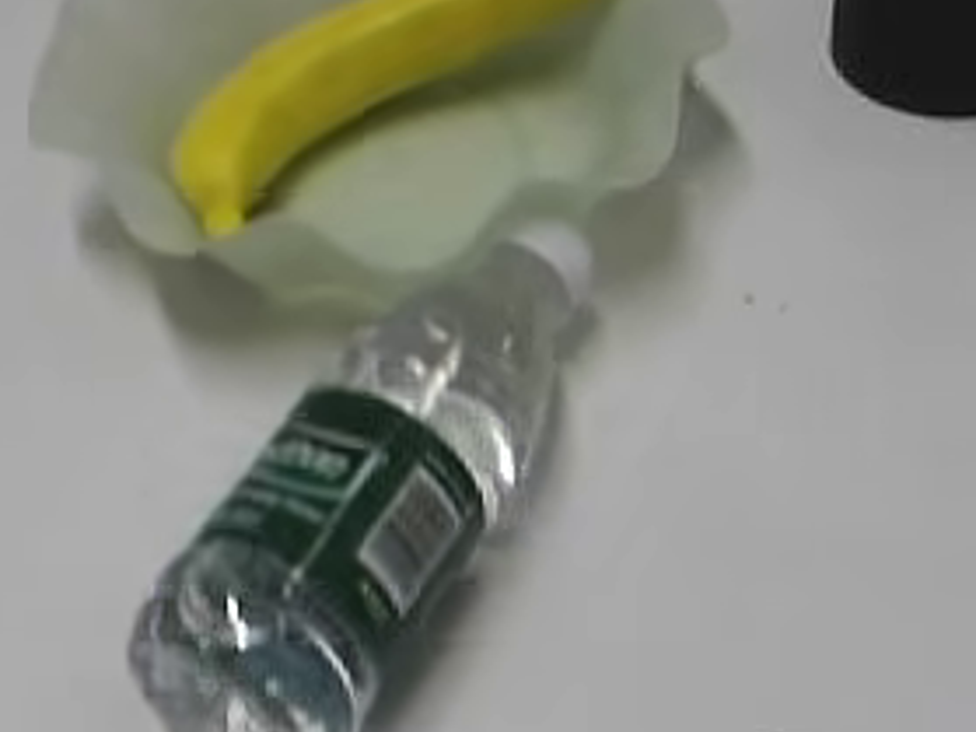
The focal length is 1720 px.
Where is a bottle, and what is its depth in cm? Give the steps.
Pixel: (271, 632)
Edge pixels: (284, 427), (475, 551)
Span in the image = sqrt((475 - 284)**2 + (551 - 427)**2) = 228 px
True span ~ 5.5 cm
Depth = focal length * true span / span in the image = 1720 * 5.5 / 228 = 41.5 cm
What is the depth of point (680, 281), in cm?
52.5
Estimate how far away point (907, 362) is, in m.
0.49
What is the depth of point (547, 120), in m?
0.58
